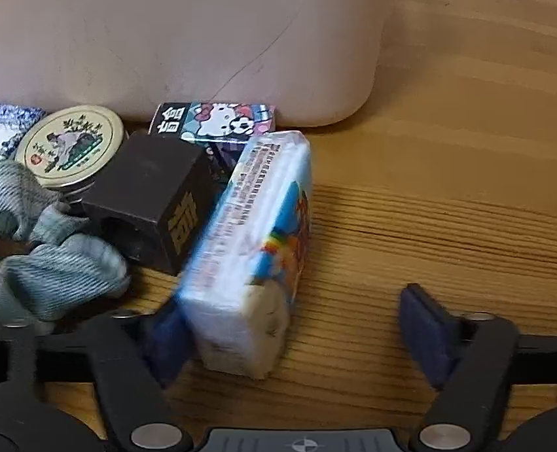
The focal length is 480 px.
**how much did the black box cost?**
can't tell from a photo

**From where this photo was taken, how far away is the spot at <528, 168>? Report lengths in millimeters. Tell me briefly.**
209 millimeters.

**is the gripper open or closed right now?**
The gripper is open, with its two fingers wide apart.

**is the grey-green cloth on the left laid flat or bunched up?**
bunched up

